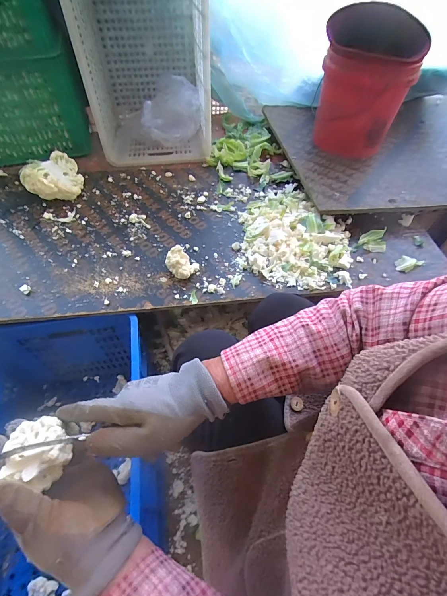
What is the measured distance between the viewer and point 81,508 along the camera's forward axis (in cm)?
27.1

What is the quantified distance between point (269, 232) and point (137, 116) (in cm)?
56.2

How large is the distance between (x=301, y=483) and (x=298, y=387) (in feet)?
0.336

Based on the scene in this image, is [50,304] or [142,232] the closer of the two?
[50,304]

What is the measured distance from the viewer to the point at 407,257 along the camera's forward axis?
2.609 feet

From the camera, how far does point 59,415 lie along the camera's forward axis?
1.047ft

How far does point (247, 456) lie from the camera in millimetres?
390

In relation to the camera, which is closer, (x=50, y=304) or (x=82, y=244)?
(x=50, y=304)

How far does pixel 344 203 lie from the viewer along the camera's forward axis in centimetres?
81.6

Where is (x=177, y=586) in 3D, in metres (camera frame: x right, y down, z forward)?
(-0.040, 0.253, 0.263)

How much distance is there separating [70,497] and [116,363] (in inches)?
22.83

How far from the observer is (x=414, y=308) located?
0.281 metres

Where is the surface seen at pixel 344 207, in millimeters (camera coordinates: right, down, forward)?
(328, -245, 812)

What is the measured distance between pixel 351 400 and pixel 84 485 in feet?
0.886

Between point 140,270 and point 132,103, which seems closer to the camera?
point 140,270

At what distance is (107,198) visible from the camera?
0.898 metres

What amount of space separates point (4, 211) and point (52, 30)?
0.516 m

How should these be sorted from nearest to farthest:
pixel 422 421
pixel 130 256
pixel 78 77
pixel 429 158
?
pixel 422 421 < pixel 130 256 < pixel 78 77 < pixel 429 158

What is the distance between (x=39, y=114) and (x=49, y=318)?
0.712 m

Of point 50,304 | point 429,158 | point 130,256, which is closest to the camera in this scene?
point 50,304

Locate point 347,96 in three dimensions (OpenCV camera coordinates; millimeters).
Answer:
(342, -553, 827)

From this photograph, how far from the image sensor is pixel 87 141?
1036 millimetres

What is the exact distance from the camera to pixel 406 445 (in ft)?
0.512
